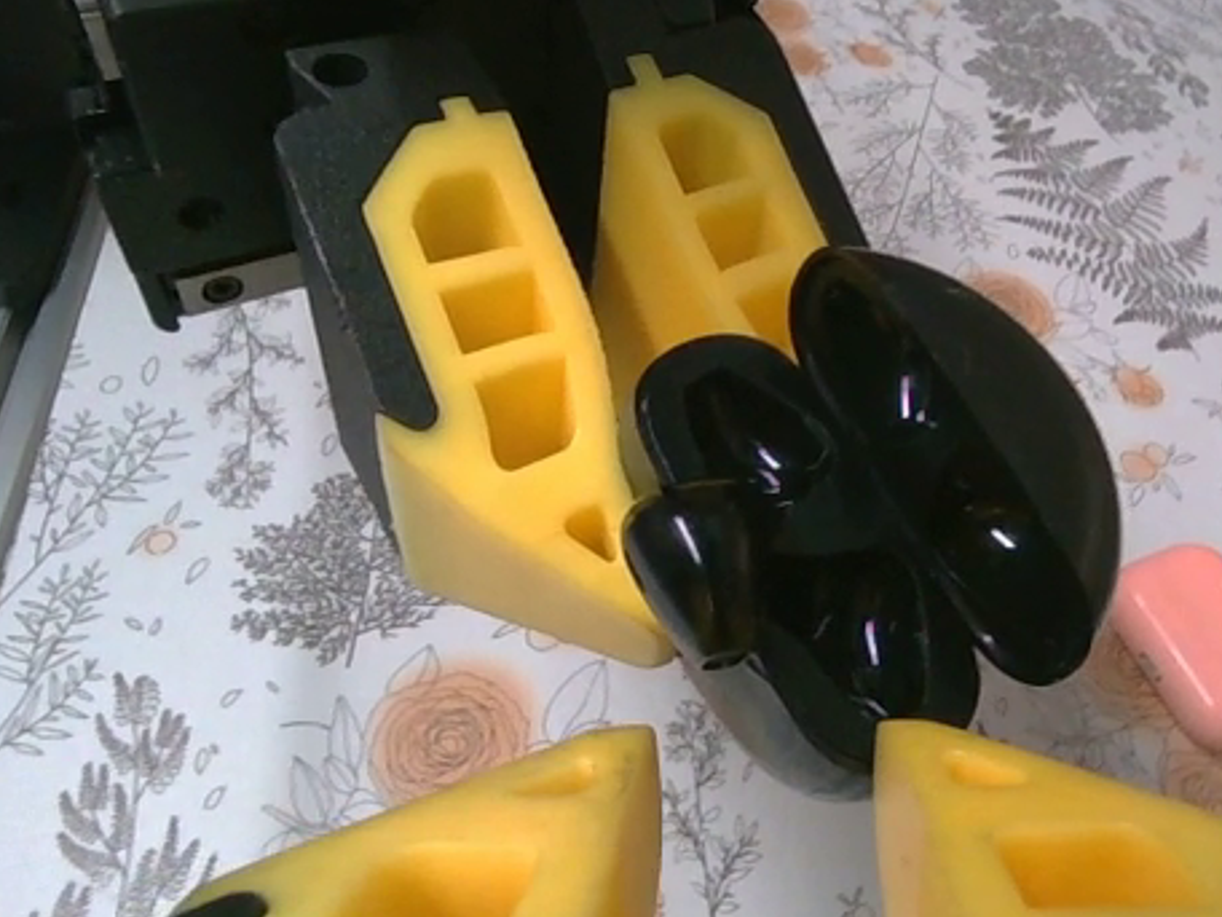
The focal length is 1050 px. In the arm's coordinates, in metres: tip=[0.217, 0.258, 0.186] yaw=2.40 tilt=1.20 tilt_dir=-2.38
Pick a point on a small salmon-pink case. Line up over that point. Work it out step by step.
Small salmon-pink case: pixel (1209, 647)
Going straight down, the gripper lands at: (768, 773)
Offset right in the image ≈ 0.157 m
Offset up in the image ≈ 0.106 m
Image right, in the arm's axes = (cos(yaw), sin(yaw)) = (cos(2.40), sin(2.40)) = (-0.737, 0.675)
Image up, in the arm's axes = (-sin(yaw), cos(yaw)) = (-0.675, -0.737)
Move = offset right × image right + offset up × image up = 0.157 × (-0.737, 0.675) + 0.106 × (-0.675, -0.737) = (-0.187, 0.028) m
New position = tip + move = (0.217, 0.258) + (-0.187, 0.028) = (0.030, 0.286) m
Length of the move = √((-0.187)² + 0.028²) = 0.189 m
Lined up before the move (within 0.02 m)? 0.189 ≥ 0.02, so no
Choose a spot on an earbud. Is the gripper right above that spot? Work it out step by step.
Earbud: pixel (698, 572)
Going straight down, the gripper lands at: (768, 773)
Offset right in the image ≈ -0.009 m
Offset up in the image ≈ 0.011 m
Image right, in the arm's axes = (cos(yaw), sin(yaw)) = (cos(2.40), sin(2.40)) = (-0.737, 0.675)
Image up, in the arm's axes = (-sin(yaw), cos(yaw)) = (-0.675, -0.737)
Move = offset right × image right + offset up × image up = -0.009 × (-0.737, 0.675) + 0.011 × (-0.675, -0.737) = (-0.001, -0.014) m
New position = tip + move = (0.217, 0.258) + (-0.001, -0.014) = (0.216, 0.244) m
Length of the move = √((-0.001)² + (-0.014)²) = 0.014 m
Lined up (within 0.02 m)? 0.014 < 0.02, so yes
